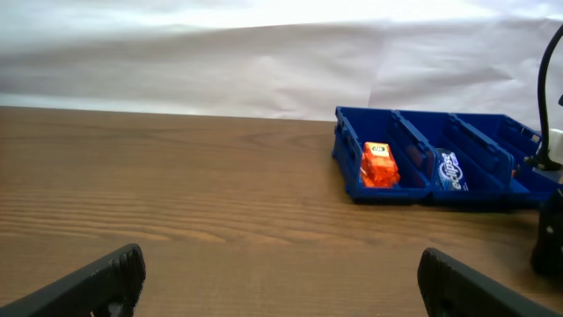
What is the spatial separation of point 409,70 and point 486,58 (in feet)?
0.499

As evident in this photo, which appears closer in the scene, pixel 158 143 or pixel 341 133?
pixel 341 133

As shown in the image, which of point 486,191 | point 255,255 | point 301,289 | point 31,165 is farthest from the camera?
point 31,165

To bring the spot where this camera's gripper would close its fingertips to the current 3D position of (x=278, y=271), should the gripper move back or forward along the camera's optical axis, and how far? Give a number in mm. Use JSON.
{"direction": "forward", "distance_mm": 202}

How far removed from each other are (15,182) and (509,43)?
2.883 ft

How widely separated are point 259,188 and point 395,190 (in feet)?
0.617

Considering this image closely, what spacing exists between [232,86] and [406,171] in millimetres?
378

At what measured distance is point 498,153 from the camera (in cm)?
37.6

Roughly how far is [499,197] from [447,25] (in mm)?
341

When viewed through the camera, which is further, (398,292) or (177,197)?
(177,197)

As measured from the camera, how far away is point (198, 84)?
0.599m

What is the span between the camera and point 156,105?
0.624 meters

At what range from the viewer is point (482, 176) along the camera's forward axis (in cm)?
40.0

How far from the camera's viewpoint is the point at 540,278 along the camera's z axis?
0.304 m

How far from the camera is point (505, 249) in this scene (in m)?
0.336

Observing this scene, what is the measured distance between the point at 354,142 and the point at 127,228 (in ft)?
0.998

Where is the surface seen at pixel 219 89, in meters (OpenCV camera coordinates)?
(-0.118, -0.148, 0.605)

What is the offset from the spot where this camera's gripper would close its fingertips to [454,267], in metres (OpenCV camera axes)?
(0.049, -0.006, -0.019)

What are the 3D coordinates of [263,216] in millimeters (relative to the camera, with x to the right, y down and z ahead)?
(-15, 74, 371)

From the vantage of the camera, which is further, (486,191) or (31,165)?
(31,165)

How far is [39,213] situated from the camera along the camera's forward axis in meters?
0.352

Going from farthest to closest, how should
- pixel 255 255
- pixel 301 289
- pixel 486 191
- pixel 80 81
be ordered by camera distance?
pixel 80 81
pixel 486 191
pixel 255 255
pixel 301 289

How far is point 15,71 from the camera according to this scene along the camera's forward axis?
0.587 meters

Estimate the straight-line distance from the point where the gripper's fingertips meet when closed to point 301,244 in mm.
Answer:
246

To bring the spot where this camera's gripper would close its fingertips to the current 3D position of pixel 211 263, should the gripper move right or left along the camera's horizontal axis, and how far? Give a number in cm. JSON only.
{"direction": "left", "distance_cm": 6.8}

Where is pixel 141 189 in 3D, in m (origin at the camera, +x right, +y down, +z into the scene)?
(-0.190, 0.043, 0.402)

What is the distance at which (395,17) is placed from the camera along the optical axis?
0.526 metres
